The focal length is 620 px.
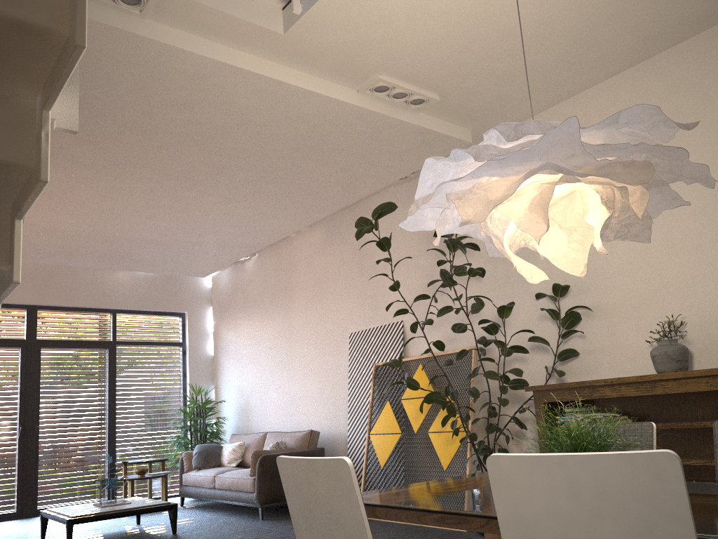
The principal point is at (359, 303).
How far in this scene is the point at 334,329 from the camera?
25.3 ft

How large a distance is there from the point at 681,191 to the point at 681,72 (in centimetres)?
87

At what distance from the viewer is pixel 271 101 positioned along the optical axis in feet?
15.5

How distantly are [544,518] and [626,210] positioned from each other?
1411 millimetres

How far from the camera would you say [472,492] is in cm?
237

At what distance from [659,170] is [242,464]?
716 centimetres

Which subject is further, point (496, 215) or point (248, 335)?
point (248, 335)

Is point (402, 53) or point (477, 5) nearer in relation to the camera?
point (477, 5)

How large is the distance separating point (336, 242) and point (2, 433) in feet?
17.2

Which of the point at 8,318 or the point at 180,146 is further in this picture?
the point at 8,318

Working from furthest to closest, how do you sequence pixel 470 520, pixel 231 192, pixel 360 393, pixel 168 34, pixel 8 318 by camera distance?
1. pixel 8 318
2. pixel 360 393
3. pixel 231 192
4. pixel 168 34
5. pixel 470 520

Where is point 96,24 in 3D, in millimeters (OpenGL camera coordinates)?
(-1559, 1658, -3686)

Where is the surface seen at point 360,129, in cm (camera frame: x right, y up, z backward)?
(1, 148, -527)

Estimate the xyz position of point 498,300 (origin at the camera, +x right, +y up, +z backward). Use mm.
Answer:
(1282, 34, -5721)

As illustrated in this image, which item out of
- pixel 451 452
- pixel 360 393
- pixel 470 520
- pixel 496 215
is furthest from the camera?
pixel 360 393

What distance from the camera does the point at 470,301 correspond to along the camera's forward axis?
5.99 m

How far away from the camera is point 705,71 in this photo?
439 cm

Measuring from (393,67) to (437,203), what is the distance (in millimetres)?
2708

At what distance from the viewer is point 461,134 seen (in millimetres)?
5614

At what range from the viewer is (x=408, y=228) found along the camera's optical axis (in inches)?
94.1

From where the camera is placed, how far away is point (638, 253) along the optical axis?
185 inches

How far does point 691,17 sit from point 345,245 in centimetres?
436

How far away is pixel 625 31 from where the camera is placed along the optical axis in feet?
14.3
